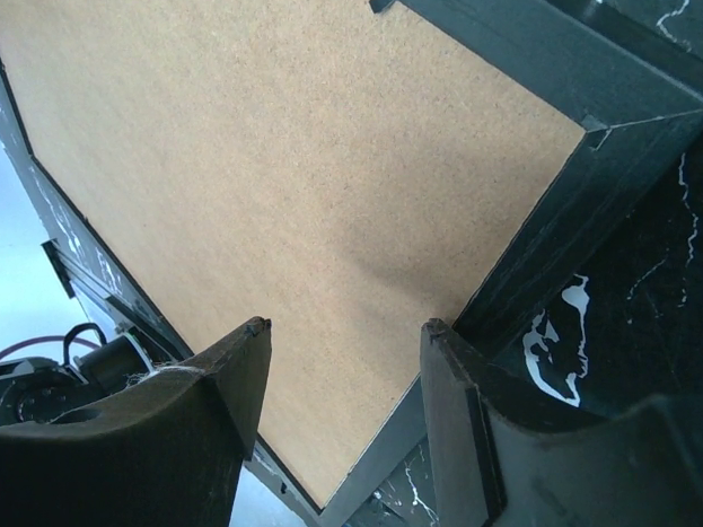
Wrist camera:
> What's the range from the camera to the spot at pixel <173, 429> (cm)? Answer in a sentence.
In camera coordinates, the spot at pixel <173, 429> has a depth of 7.4 cm.
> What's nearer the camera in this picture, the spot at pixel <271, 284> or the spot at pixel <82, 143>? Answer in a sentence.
In the depth comparison of the spot at pixel <271, 284> and the spot at pixel <82, 143>, the closer one is the spot at pixel <271, 284>.
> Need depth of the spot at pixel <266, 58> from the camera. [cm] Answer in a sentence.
The distance between the lens and the spot at pixel <266, 58> is 16.4 cm.
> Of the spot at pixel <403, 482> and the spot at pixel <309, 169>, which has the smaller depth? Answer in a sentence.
Out of the spot at pixel <403, 482> and the spot at pixel <309, 169>, closest to the camera is the spot at pixel <309, 169>.
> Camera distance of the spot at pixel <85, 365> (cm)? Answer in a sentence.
The spot at pixel <85, 365> has a depth from the camera of 47.5 cm.
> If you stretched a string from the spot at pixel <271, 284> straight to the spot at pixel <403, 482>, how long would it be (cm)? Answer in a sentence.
The estimated distance from the spot at pixel <403, 482> to the spot at pixel <271, 284> is 12.0 cm.
